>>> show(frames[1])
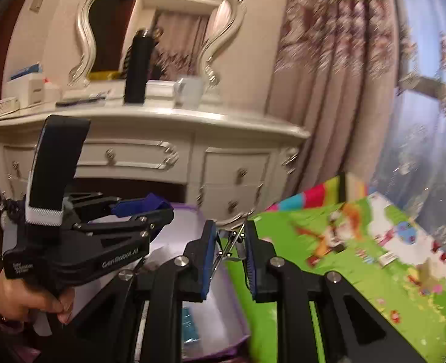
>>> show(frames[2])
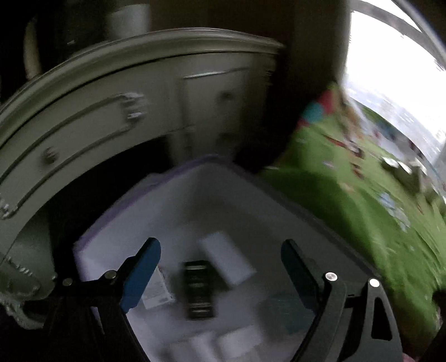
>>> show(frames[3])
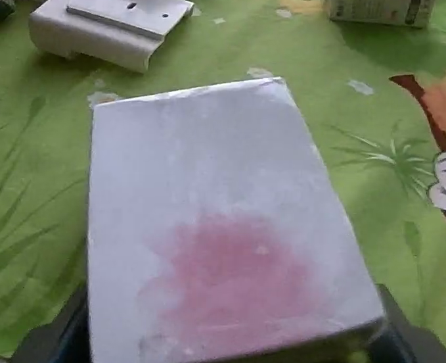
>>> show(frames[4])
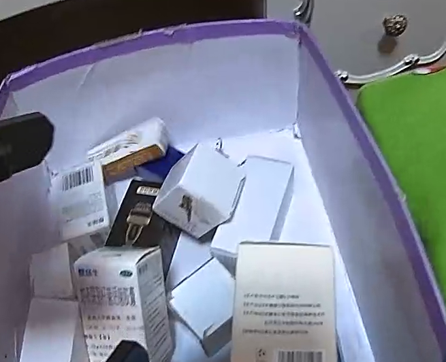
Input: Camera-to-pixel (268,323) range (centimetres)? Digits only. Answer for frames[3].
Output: 8.2
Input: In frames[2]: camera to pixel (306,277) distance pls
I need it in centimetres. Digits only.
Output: 7.2
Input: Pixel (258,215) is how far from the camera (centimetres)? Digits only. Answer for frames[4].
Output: 28.6
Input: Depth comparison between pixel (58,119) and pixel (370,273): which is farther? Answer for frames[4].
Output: pixel (58,119)
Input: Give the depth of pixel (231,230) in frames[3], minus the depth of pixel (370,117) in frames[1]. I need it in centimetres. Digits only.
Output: -28.5
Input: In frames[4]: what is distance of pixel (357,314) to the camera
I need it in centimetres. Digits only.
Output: 26.2
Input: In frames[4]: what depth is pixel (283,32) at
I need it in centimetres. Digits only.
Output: 31.5
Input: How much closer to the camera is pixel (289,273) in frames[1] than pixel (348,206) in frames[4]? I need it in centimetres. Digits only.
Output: 19.7
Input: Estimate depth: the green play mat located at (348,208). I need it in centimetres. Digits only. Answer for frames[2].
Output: 17.2
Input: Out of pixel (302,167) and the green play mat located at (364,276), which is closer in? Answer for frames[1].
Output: green play mat located at (364,276)
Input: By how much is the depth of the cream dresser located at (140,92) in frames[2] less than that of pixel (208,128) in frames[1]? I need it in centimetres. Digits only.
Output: 22.1
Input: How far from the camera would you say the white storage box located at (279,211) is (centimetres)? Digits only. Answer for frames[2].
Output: 21.3
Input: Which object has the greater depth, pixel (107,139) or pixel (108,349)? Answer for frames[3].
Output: pixel (107,139)
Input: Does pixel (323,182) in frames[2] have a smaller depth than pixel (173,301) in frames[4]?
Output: Yep
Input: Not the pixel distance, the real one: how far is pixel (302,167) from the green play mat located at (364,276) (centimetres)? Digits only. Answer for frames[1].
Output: 41.0
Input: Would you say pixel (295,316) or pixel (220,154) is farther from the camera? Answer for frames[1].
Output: pixel (220,154)
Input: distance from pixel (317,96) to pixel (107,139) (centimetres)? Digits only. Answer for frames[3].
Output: 10.5
